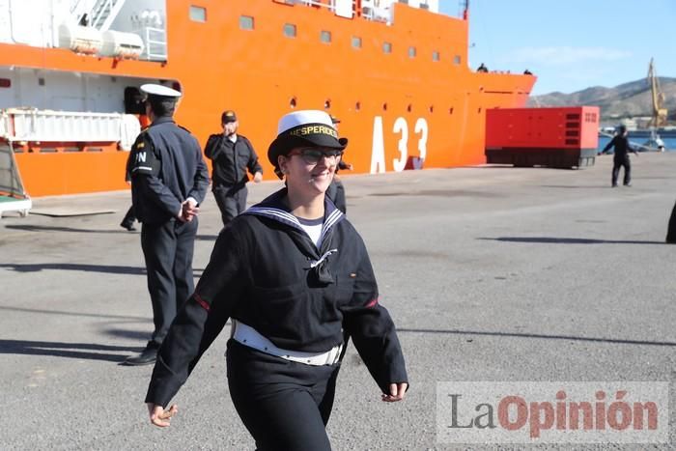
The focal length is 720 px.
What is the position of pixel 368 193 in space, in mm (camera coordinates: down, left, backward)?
(-838, -800, -18812)

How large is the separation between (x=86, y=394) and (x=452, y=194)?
15379mm

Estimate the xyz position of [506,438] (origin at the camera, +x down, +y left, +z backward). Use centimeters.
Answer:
(111, -88, -372)

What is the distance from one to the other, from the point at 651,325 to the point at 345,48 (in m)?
20.3

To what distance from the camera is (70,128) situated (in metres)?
16.6

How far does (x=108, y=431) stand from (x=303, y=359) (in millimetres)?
1803

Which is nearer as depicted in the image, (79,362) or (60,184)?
(79,362)

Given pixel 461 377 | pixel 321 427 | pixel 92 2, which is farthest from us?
pixel 92 2

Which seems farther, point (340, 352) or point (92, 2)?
point (92, 2)

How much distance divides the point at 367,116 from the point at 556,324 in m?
20.8

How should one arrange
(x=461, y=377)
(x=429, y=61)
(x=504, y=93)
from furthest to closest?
(x=504, y=93)
(x=429, y=61)
(x=461, y=377)

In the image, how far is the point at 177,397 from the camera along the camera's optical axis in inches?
167

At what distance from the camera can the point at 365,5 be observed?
2706 centimetres

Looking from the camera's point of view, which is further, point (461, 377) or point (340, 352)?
point (461, 377)

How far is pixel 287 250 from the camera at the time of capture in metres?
2.40

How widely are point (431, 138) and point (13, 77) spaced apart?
1747 centimetres

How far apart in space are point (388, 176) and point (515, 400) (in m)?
21.0

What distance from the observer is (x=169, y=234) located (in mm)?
4973

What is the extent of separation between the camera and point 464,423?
3.91 m

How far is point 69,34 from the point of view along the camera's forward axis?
16.9 m

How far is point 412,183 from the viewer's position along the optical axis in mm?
22500

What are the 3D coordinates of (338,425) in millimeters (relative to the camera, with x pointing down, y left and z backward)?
(1069, -3, -3824)

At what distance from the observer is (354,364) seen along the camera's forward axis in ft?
16.0
